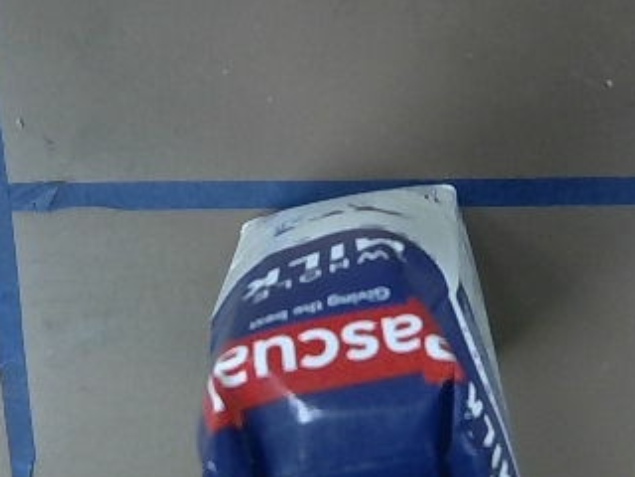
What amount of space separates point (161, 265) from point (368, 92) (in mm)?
95

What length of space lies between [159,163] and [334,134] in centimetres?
6.1

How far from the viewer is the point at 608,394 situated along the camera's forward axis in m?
0.331

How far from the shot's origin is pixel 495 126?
308 mm

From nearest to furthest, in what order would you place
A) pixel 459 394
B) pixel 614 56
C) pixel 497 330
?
1. pixel 459 394
2. pixel 614 56
3. pixel 497 330

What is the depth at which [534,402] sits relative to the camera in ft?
1.095

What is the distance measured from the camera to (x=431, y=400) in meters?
0.149

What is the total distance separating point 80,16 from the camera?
307mm

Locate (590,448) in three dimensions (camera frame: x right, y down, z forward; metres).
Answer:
(0.101, 0.078, 0.337)

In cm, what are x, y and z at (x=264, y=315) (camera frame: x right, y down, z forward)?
(-1.0, 1.4, 17.1)

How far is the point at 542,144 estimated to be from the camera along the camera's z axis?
309 mm

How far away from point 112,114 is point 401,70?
0.326 ft

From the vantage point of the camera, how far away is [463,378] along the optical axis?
152 mm

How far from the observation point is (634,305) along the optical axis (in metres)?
0.322

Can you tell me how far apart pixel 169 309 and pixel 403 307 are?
18.3cm

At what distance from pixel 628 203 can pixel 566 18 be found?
66mm

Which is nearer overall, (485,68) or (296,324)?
(296,324)

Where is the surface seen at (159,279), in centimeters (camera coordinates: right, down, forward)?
(-5.6, 1.5, 32.9)

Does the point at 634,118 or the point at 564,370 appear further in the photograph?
the point at 564,370

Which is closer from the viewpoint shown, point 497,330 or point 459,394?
point 459,394

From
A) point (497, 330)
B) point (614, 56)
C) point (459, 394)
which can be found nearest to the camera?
point (459, 394)

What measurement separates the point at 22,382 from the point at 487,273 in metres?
0.175

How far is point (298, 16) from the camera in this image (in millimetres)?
302
